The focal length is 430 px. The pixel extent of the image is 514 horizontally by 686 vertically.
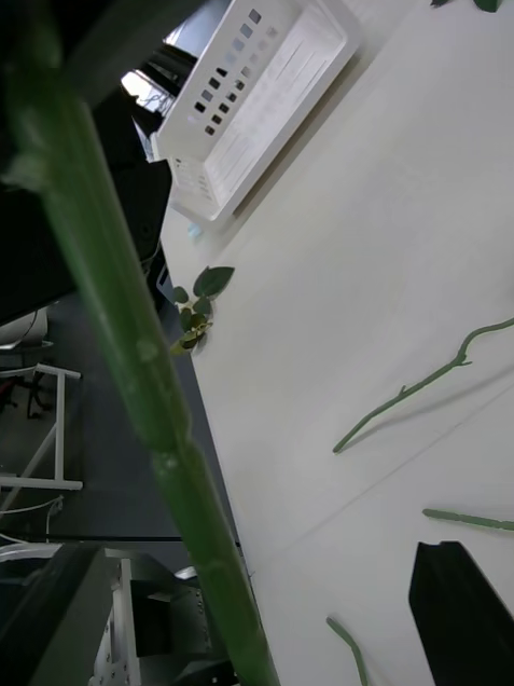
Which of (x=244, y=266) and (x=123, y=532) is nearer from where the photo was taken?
(x=244, y=266)

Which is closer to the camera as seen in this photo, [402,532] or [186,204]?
[402,532]

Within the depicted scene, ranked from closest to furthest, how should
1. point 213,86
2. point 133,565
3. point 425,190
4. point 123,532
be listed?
point 425,190 → point 133,565 → point 213,86 → point 123,532

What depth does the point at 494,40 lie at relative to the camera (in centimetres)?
43.6

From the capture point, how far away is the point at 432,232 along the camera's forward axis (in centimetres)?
43.2

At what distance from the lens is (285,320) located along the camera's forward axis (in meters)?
0.57

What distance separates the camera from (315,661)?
403 mm

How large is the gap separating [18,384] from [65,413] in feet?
3.45

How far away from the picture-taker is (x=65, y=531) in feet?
9.28

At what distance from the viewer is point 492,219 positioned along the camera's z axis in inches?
15.20

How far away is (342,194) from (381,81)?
0.16 m

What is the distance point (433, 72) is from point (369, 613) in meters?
0.57

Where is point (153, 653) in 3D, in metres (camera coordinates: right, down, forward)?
(-0.137, 0.412, 0.552)

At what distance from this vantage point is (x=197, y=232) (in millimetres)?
842

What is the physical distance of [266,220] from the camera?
67.1 cm

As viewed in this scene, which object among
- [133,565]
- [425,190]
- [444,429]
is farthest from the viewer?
[133,565]

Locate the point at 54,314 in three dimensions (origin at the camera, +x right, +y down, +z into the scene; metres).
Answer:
(-2.266, -0.321, 4.691)

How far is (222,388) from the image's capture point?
2.102 feet

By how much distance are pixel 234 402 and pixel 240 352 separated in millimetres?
76

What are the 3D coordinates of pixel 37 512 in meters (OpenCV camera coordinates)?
(-1.696, 1.310, 3.208)

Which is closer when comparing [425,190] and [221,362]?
[425,190]

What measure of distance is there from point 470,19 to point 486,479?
484 mm

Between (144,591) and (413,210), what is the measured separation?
23.30 inches
